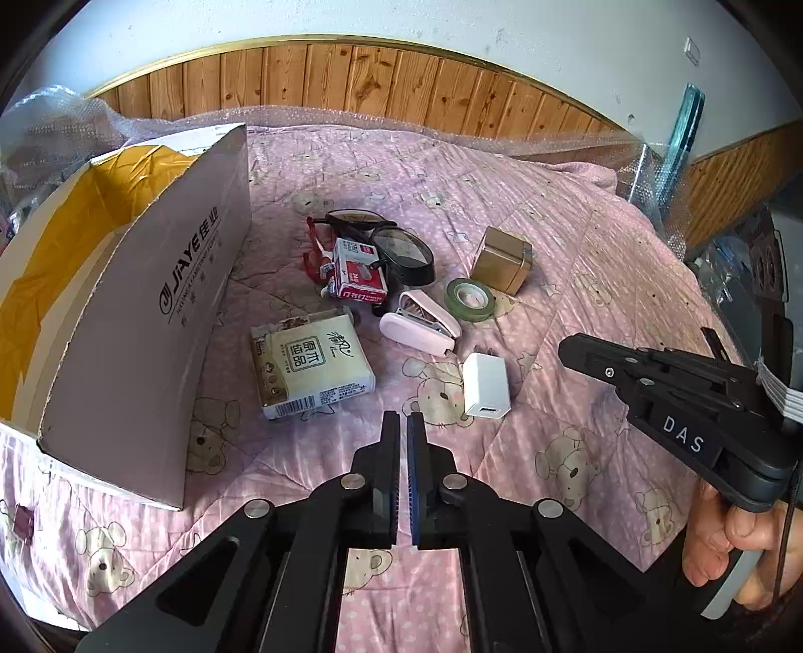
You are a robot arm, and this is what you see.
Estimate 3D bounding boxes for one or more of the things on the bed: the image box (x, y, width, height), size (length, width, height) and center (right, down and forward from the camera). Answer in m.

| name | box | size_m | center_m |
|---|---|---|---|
| white power adapter | [463, 353, 48, 66] | [0.046, 0.032, 0.016] | [0.062, 0.044, 0.220] |
| pink stapler | [379, 290, 83, 66] | [0.059, 0.039, 0.021] | [0.016, -0.002, 0.245] |

